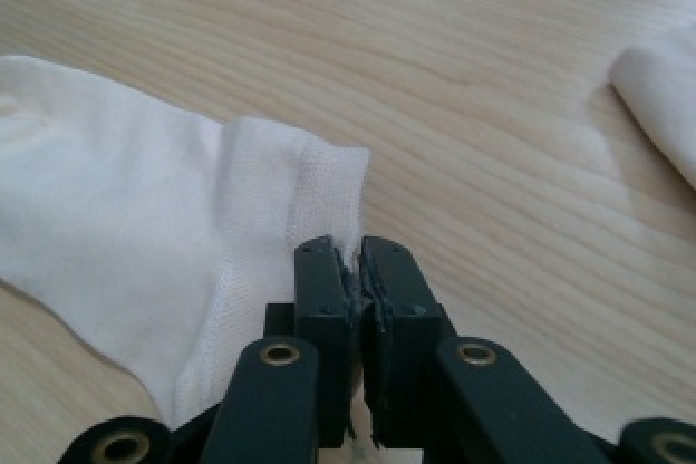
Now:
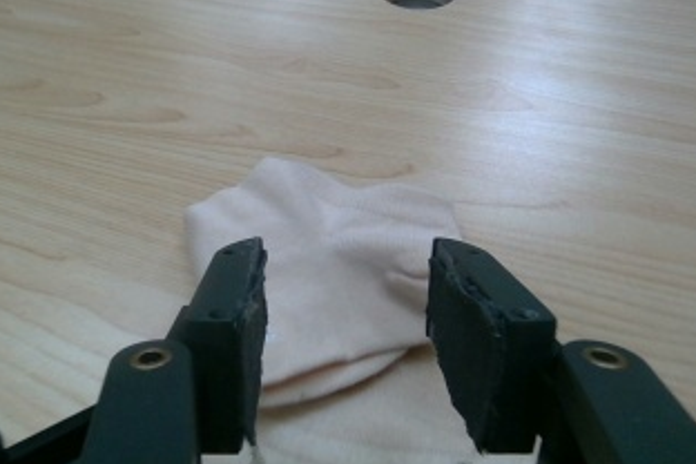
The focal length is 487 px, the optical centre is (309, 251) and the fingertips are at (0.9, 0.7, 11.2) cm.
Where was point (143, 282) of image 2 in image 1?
[568, 118]
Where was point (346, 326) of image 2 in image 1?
out of view
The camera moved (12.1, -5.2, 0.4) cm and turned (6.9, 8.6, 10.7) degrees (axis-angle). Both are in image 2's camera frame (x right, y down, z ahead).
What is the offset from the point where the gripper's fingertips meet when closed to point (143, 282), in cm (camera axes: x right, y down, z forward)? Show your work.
Same point in image 1: (568, 118)
Lens distortion: small
With the camera's turn undone = (568, 118) rotated by (-6.9, -8.6, -10.7) degrees = (454, 150)
Disparity in x = 454 - 143 = 311 px
Pixels from centre = 454 - 309 = 145 px
Depth = (focal length × move right - pixels from centre × move ahead) / disparity = (487 × 12.1 - 145 × 0.4) / 311 = (5892.7 - 58) / 311 = 5834.7 / 311 = 18.8 cm
Right of the camera = (x - centre x) × depth / focal length = (143 - 309) × 18.8 / 487 = -6.4 cm
Down from the camera = (y - centre y) × depth / focal length = (282 - 251) × 18.8 / 487 = 1.2 cm
From the fingertips = (right, down, depth) - fingertips = (-6.4, 1.2, 18.8) - (0.9, 0.7, 11.2) = (-7.3, 0.5, 7.6) cm
Between the fingers? no
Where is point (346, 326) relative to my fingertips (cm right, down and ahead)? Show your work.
Same point in image 1: out of view, so can't triangulate
Depth by eye ≈ 15.9 cm
Right of the camera = (x - centre x) × depth / focal length = (346 - 309) × 15.9 / 487 = 1.2 cm
Down from the camera = (y - centre y) × depth / focal length = (326 - 251) × 15.9 / 487 = 2.4 cm
From the fingertips = (right, down, depth) - fingertips = (1.2, 2.4, 15.9) - (0.9, 0.7, 11.2) = (0.3, 1.7, 4.7) cm
Between the fingers? no
